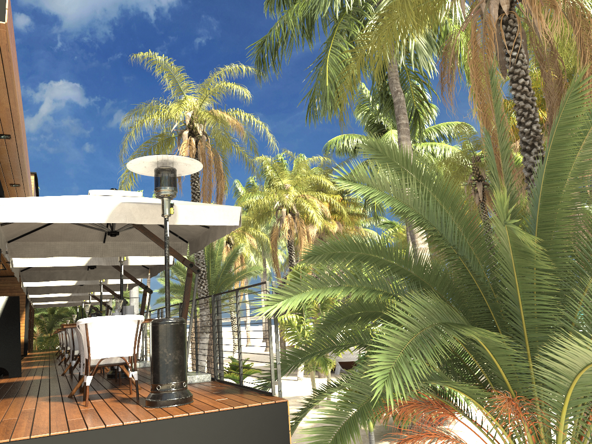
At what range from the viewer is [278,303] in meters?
4.54

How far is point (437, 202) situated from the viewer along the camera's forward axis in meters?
5.38

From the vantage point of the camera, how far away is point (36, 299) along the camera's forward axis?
15.6 meters

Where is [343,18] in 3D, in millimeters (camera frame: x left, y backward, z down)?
(-1263, -13742, -5185)

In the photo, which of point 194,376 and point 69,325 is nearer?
point 69,325

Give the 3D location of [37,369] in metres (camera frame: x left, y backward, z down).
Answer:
(5.18, -10.29, 3.16)

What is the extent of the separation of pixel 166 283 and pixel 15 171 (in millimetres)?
4139

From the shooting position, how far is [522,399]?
4.41 metres

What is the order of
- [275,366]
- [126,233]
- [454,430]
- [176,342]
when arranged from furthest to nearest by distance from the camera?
[454,430] → [126,233] → [275,366] → [176,342]

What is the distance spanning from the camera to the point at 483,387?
5181 millimetres

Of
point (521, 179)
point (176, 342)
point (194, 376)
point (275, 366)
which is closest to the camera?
point (176, 342)

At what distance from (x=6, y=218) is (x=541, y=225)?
476cm

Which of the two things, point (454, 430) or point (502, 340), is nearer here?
point (502, 340)

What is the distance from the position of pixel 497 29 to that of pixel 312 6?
485 centimetres

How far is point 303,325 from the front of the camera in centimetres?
1373

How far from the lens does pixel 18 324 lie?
910cm

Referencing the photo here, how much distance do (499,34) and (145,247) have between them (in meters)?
6.14

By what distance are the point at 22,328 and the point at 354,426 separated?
19202 millimetres

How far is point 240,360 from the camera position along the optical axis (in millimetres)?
5207

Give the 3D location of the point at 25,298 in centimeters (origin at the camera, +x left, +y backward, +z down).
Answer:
(1033, -1954, 327)

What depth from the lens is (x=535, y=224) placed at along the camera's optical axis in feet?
15.1

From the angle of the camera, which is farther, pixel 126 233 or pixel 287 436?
pixel 126 233

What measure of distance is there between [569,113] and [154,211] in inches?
149
